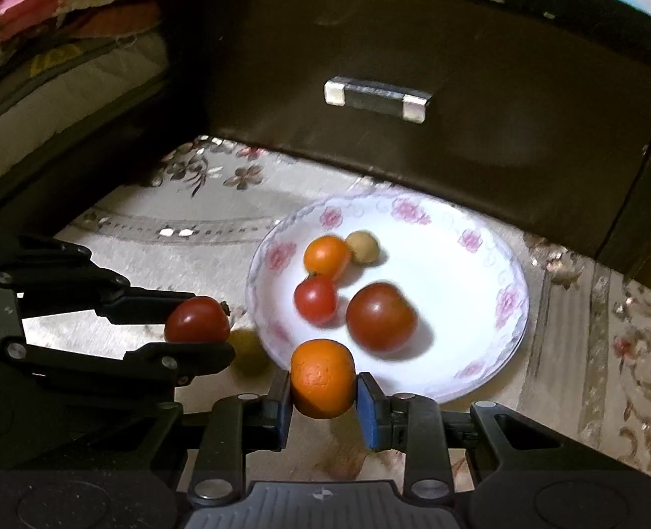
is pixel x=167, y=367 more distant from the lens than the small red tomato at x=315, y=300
no
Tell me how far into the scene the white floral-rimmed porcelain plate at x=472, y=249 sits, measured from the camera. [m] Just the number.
0.257
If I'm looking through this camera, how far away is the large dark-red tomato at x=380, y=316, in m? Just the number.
0.193
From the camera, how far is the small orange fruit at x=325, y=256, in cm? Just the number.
24.1
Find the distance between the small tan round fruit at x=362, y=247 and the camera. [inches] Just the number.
10.1
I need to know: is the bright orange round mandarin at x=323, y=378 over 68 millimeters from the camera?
yes
